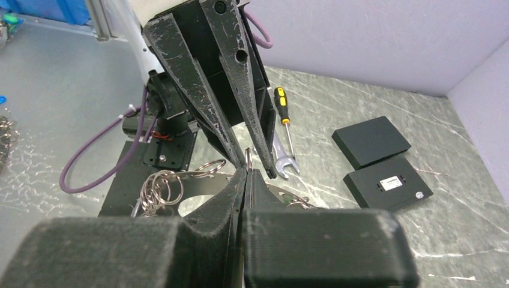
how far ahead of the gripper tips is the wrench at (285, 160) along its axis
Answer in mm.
238
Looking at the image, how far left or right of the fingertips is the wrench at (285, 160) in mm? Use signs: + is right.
59
